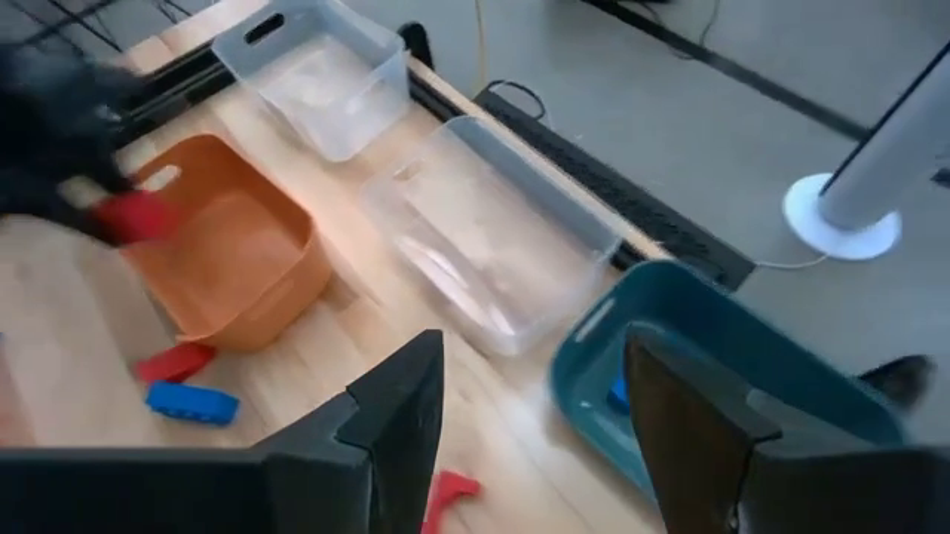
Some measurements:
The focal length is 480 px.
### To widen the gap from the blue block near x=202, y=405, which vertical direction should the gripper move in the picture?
up

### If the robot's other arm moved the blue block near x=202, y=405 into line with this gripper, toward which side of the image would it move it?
right

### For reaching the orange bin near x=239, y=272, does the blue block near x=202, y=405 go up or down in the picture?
up

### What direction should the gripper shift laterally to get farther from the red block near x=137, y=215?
right

